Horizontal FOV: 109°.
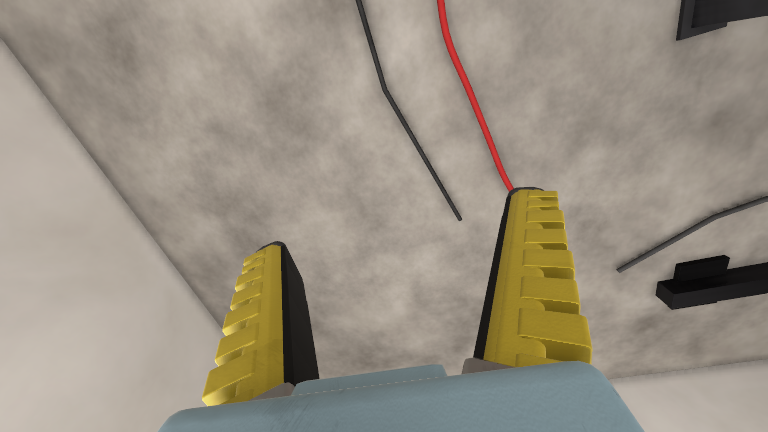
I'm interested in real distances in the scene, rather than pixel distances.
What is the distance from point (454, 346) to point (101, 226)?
1366mm

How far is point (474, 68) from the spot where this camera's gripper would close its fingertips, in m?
0.768

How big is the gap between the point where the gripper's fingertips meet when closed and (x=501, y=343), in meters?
0.083

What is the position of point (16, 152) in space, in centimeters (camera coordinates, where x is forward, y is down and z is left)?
(73.8, -16.8, 97.1)

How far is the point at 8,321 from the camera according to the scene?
2.153ft

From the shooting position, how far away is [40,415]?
0.670m

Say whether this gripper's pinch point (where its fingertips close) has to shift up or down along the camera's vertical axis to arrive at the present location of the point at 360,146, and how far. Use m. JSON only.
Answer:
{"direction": "up", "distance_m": 0.225}

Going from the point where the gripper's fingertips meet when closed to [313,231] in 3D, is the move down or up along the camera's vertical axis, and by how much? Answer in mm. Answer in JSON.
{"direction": "down", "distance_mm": 43}

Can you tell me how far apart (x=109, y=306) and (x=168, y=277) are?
8.24 inches

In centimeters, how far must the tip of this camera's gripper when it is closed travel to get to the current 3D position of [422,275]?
95.7

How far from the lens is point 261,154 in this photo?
34.55 inches

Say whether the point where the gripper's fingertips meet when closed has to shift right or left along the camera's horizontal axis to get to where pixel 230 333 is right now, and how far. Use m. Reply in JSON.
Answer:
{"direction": "left", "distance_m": 0.055}

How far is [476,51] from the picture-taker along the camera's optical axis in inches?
28.69

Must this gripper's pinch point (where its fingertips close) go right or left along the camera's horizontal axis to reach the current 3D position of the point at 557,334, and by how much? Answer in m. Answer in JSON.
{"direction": "right", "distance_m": 0.031}

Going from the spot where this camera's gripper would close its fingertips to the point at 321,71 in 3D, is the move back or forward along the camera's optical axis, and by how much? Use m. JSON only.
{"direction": "forward", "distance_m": 0.626}

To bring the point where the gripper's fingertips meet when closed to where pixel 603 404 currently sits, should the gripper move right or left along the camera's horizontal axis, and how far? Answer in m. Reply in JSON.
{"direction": "right", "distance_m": 0.024}

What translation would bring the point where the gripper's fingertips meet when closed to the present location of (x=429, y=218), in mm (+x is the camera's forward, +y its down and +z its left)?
(813, -4, -150)

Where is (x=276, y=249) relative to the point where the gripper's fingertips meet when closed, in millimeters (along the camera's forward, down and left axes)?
(-5, 4, 57)

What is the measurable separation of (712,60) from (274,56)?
1139mm

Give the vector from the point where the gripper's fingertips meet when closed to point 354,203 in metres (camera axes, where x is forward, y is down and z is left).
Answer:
(0.800, -0.054, 0.105)
